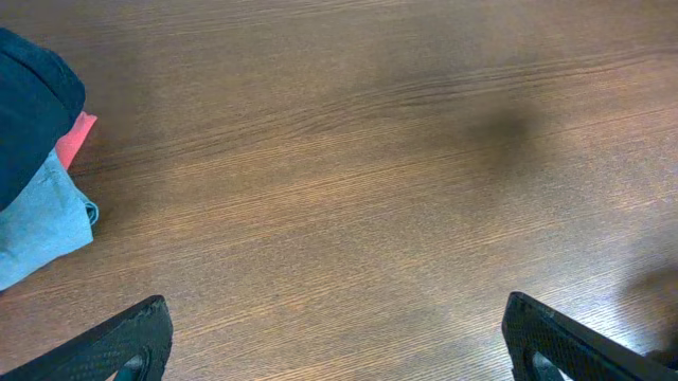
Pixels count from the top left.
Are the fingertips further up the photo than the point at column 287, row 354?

Yes.

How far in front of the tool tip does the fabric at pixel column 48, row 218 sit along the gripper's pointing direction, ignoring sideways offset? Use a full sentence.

In the gripper's forward direction, the gap from the tips to the fabric at pixel column 48, row 218 measures 162 millimetres.

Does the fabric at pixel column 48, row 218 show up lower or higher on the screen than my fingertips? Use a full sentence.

In the picture, the fabric at pixel column 48, row 218 appears higher than the fingertips.

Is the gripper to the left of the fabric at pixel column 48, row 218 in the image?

no

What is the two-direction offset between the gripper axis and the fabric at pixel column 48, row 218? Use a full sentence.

To line the gripper up with the fabric at pixel column 48, row 218 in its own frame, it should move 231 millimetres left and 66 millimetres down.

